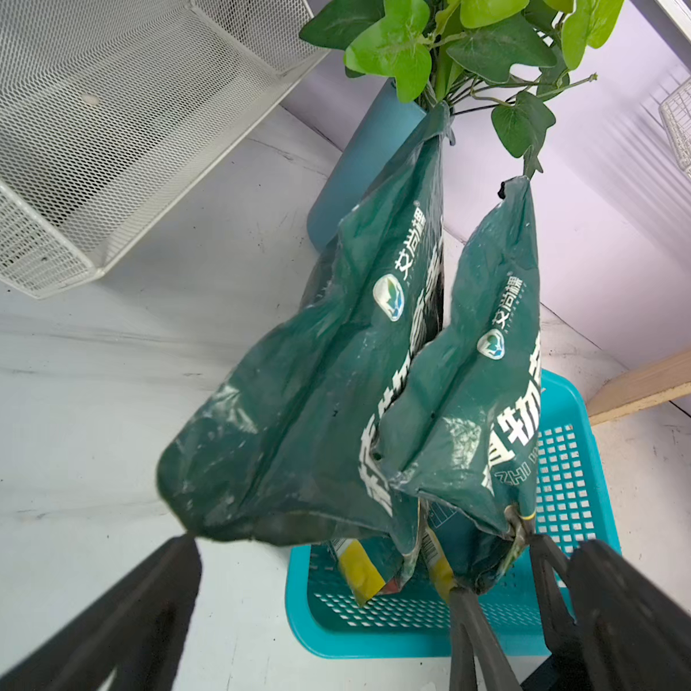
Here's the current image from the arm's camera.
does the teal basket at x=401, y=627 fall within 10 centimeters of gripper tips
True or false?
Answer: false
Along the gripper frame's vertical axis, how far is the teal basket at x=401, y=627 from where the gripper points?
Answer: down 20.0 centimeters
